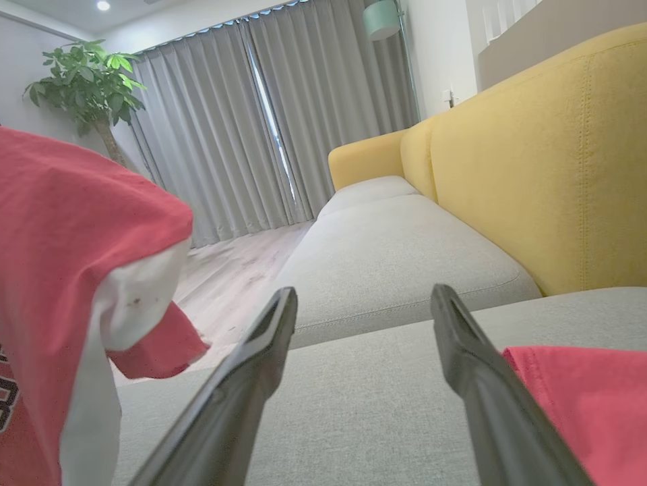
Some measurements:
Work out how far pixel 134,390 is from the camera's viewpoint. about 0.451 metres
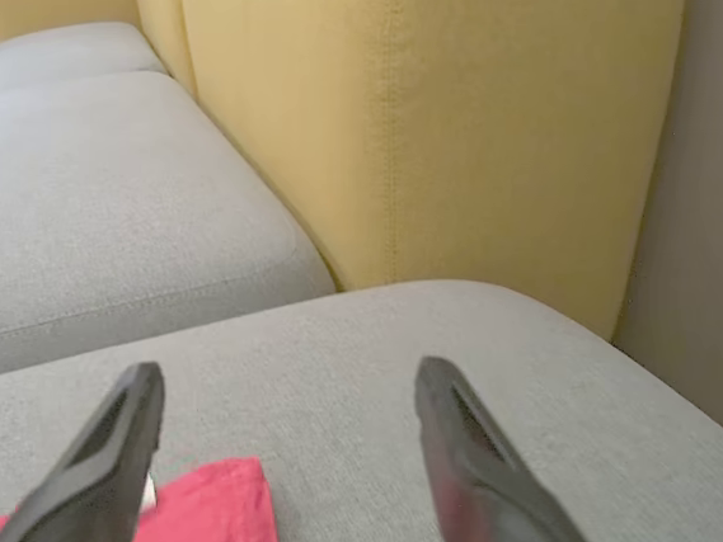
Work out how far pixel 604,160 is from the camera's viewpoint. about 0.616 metres
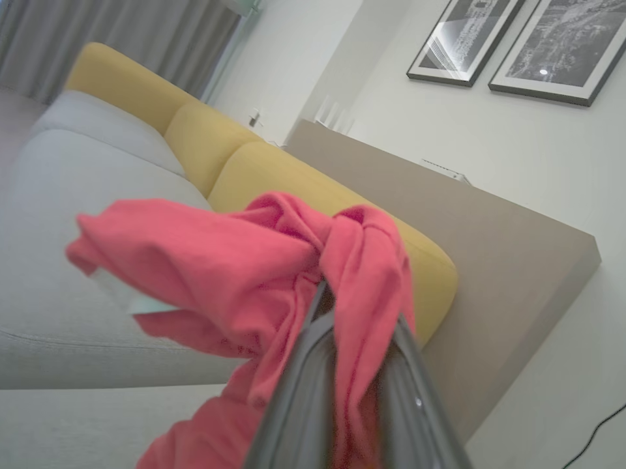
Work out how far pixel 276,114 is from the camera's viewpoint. about 1.987 metres
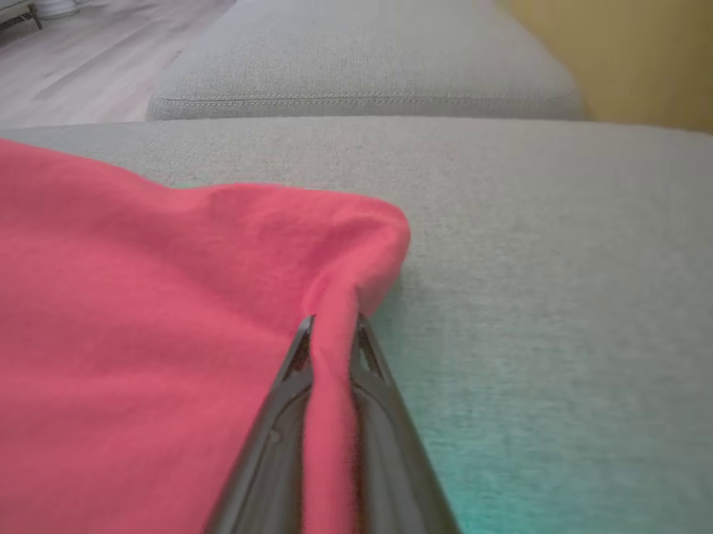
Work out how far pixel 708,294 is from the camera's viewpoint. about 0.158 metres
